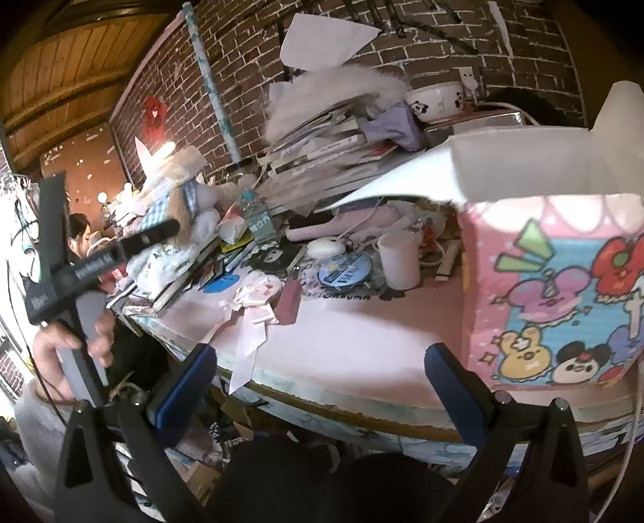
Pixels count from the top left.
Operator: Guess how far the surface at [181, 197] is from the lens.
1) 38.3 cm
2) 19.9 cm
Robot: 1
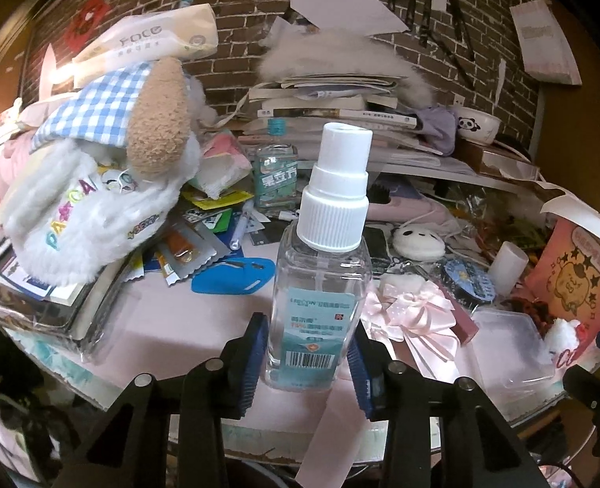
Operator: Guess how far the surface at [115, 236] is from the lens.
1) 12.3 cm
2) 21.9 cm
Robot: 1
